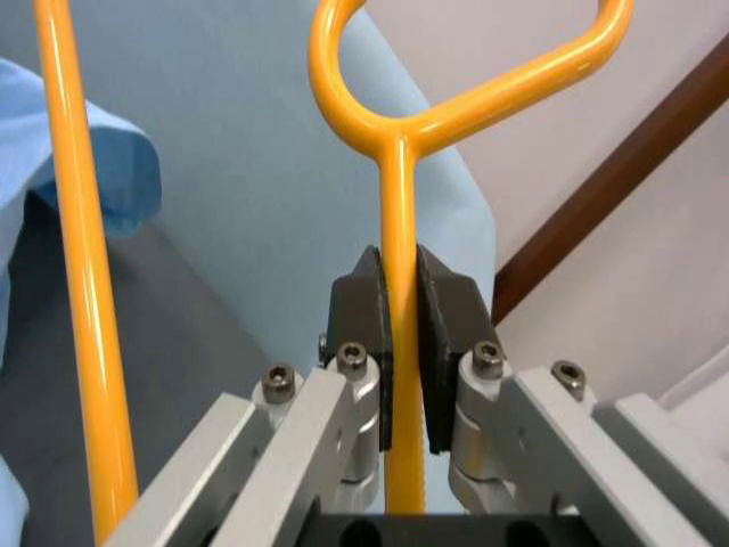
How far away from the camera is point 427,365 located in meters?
0.102

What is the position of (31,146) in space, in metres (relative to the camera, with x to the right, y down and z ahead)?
(-0.239, -0.071, 0.263)

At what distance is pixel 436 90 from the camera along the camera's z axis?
0.625m

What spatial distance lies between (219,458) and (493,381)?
2.27 inches

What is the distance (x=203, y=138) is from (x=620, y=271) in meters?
0.749

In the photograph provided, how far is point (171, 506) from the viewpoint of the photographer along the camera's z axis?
0.188 ft

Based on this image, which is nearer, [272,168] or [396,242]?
[396,242]

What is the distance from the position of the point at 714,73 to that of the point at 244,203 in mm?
622

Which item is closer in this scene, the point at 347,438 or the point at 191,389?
the point at 347,438

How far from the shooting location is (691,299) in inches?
27.01

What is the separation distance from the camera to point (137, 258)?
0.460m

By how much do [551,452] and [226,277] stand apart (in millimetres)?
549

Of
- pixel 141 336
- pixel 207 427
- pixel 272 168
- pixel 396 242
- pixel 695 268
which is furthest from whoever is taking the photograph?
pixel 695 268

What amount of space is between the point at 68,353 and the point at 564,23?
0.724m

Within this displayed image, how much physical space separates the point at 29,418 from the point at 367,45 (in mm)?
471

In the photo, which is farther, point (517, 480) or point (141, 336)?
point (141, 336)

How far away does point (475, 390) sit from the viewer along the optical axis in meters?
0.080

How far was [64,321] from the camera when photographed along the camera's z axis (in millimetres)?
326

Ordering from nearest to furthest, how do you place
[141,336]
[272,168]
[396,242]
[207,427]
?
[207,427]
[396,242]
[141,336]
[272,168]

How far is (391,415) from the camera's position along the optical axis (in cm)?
9.6

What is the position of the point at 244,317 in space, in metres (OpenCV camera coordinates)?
(-0.181, 0.047, 0.570)

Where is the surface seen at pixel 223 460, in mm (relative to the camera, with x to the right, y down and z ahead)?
(-24, 25, 65)

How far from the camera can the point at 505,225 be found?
2.217 ft
